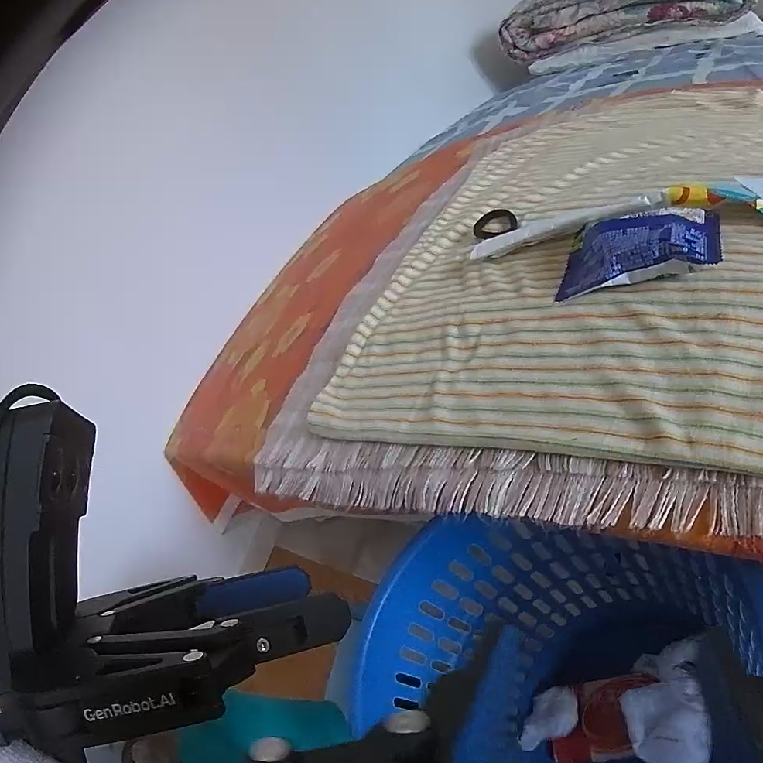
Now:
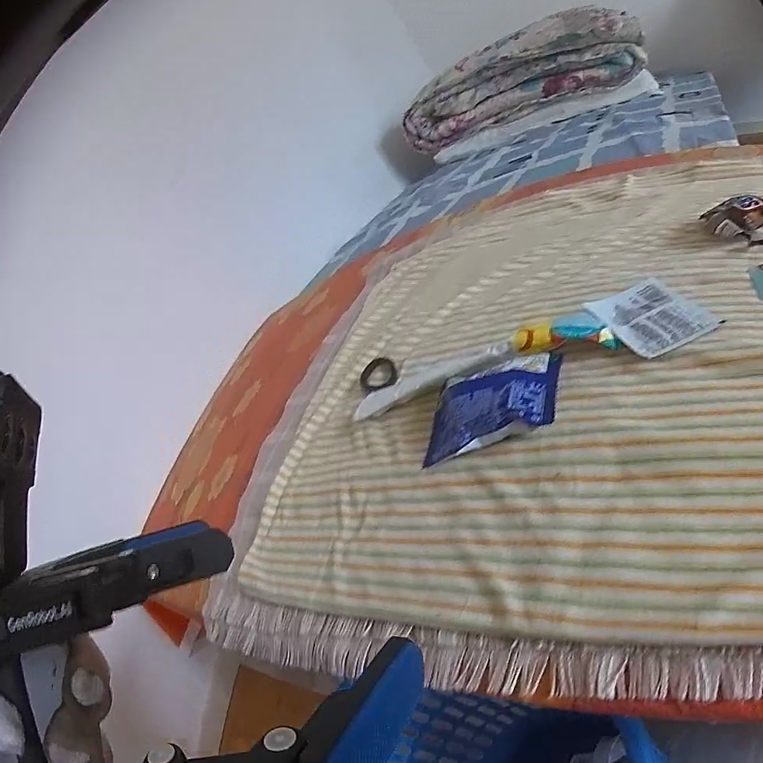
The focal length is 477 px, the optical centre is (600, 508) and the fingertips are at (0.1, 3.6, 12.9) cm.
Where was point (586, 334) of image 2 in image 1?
[743, 199]
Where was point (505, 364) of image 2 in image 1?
[659, 210]
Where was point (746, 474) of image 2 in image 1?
out of view
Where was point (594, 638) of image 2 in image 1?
out of view
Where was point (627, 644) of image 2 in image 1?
out of view
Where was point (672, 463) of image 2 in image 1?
out of view
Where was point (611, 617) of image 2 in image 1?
out of view
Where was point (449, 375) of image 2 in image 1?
[591, 219]
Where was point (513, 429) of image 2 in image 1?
[670, 268]
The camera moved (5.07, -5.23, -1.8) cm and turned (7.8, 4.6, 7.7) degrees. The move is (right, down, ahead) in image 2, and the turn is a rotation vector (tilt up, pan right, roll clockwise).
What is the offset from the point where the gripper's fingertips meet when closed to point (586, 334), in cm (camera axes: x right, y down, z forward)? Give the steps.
Match in image 1: (743, 199)
Lens distortion: too large to triangulate
Depth by eye: about 27.5 cm
Right of the camera: about -0.9 cm
Down from the camera: about -10.5 cm
Offset = (right, down, depth) - fingertips = (-0.9, -10.5, 27.5) - (0.1, 3.6, 12.9) = (-1.0, -14.1, 14.6) cm
Between the fingers? no
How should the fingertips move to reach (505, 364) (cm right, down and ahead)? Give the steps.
Match in image 1: (659, 210)
Lens distortion: too large to triangulate
Depth by eye: about 27.4 cm
Right of the camera: about -5.7 cm
Down from the camera: about -8.7 cm
Offset = (right, down, depth) - fingertips = (-5.7, -8.7, 27.4) - (0.1, 3.6, 12.9) = (-5.8, -12.3, 14.5) cm
Between the fingers? no
